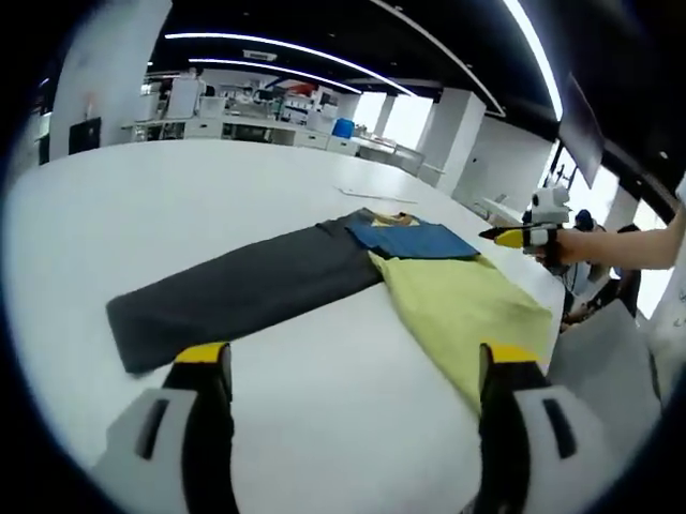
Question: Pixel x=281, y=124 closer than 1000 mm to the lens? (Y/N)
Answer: N

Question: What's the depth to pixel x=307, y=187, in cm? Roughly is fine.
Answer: approximately 52 cm

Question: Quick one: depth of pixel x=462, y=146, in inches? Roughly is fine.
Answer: approximately 159 in

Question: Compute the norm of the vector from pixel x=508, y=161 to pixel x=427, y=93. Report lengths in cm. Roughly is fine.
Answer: approximately 276 cm

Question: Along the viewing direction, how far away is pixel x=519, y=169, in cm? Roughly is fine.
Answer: approximately 383 cm

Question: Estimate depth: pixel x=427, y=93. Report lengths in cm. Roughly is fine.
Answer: approximately 472 cm

